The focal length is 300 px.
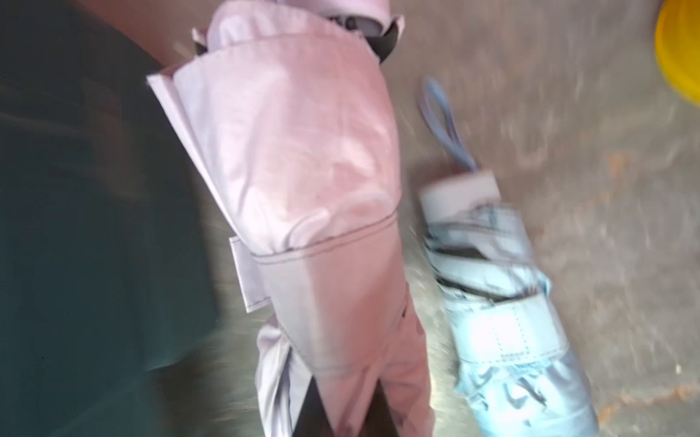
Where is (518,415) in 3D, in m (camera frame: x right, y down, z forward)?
(0.095, 0.104, 0.174)

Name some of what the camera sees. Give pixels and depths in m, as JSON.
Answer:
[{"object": "folded lilac umbrella", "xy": [291, 158], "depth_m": 0.073}]

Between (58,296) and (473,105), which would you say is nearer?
(58,296)

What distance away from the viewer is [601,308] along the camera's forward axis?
0.716 feet

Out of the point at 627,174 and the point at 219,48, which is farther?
the point at 627,174

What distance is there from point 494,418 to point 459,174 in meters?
0.150

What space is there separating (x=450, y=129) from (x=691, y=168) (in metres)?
0.169

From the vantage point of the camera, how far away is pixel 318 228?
74mm

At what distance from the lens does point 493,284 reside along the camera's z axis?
0.183 metres

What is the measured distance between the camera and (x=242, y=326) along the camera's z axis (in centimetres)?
24.2

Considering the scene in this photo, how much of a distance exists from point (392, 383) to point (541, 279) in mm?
145

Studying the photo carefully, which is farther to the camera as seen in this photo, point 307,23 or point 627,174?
point 627,174

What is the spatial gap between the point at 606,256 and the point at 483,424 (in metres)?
0.142

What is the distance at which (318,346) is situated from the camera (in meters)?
0.075

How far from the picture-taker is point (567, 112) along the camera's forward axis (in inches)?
8.92

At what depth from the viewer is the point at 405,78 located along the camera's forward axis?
24.0 centimetres

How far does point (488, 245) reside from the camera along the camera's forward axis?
0.188 meters

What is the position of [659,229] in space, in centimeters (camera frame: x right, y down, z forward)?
(21.9, 0.7, 21.7)
